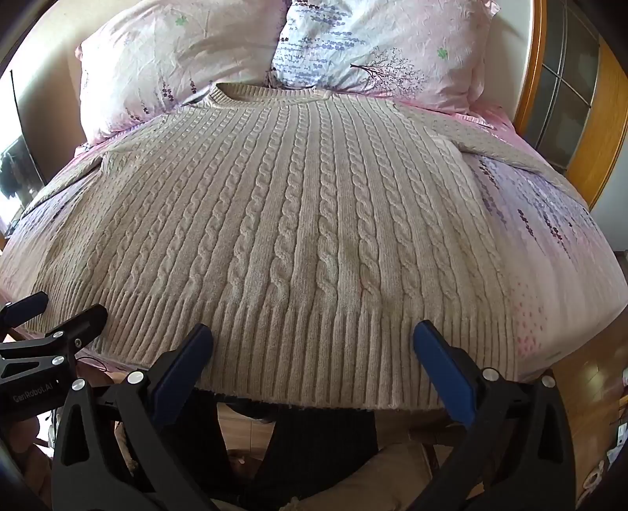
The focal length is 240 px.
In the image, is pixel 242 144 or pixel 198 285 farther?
pixel 242 144

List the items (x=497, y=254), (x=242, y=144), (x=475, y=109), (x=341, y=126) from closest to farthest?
(x=497, y=254), (x=242, y=144), (x=341, y=126), (x=475, y=109)

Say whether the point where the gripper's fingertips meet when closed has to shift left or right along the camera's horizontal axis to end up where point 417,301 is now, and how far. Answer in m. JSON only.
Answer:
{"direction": "right", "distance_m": 0.053}

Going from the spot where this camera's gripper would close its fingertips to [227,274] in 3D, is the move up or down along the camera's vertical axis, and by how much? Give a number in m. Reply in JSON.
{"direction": "up", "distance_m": 0.026}

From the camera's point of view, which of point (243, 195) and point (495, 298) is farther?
point (243, 195)

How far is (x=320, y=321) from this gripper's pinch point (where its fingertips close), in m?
0.016

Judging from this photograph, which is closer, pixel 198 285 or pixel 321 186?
pixel 198 285

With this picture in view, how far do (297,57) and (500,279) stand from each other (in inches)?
17.91

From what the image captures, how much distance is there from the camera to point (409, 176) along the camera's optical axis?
0.629ft

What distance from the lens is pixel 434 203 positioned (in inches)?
6.58

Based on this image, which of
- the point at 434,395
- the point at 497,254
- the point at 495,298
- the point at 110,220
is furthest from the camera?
the point at 110,220

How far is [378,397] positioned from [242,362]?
63 millimetres

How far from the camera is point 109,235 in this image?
0.151m

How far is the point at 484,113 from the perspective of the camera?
430 millimetres

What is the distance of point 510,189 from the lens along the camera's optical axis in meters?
0.201

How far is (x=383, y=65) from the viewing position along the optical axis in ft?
1.055

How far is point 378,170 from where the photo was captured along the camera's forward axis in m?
0.196

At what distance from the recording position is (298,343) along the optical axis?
105 millimetres

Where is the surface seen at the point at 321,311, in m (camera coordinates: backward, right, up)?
(-0.117, 0.004, -0.027)

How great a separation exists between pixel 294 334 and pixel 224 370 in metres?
0.038

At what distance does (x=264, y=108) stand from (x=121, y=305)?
347mm

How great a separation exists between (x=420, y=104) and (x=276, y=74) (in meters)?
0.285

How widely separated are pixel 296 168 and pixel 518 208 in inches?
9.04

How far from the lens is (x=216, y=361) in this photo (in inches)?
3.93

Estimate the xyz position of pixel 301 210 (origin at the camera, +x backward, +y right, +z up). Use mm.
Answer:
(-163, -8, 31)

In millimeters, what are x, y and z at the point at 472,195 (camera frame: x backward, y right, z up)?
(-172, 137, 52)

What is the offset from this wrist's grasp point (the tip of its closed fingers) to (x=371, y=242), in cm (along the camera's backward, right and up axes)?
(-1.4, 3.4, 4.4)
